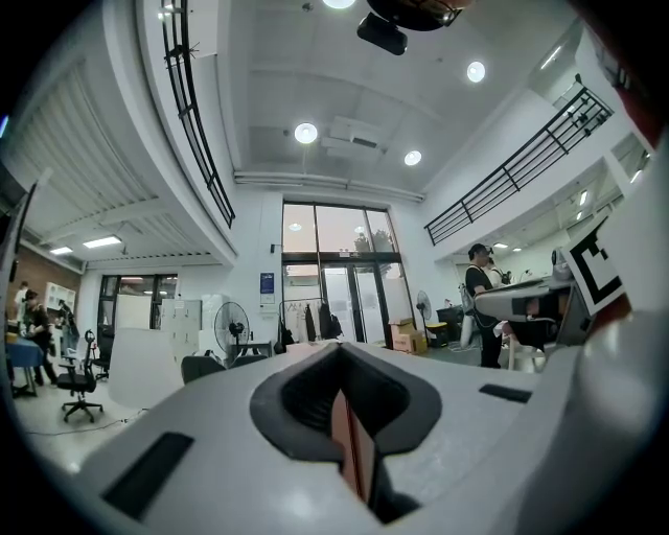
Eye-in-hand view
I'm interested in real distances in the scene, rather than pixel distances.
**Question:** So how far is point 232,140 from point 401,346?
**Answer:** The distance is about 6.34 m.

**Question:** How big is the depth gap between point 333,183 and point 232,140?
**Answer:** Something like 1.74 m.

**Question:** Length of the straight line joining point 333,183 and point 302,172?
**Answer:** approx 1.01 m

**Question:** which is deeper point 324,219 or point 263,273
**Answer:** My answer is point 324,219.

